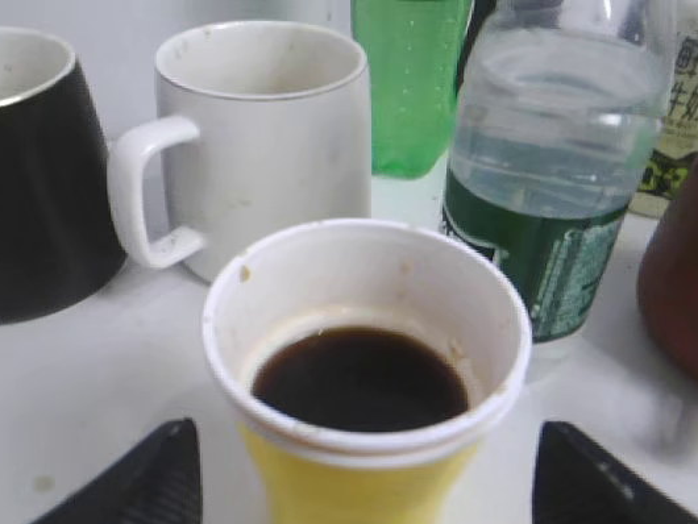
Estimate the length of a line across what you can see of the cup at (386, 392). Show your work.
Physical span ≈ 6.4 cm
Edge pixels: (245, 443), (531, 340)
Span in pixels = sqrt((531 - 245)^2 + (443 - 340)^2) = 304 px
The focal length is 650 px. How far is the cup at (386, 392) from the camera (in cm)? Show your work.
Distance = focal length * physical span / span in pixels = 650 * 6.4 / 304 = 13.7 cm
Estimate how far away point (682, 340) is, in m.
0.233
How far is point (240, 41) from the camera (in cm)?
28.1
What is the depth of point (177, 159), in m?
0.244
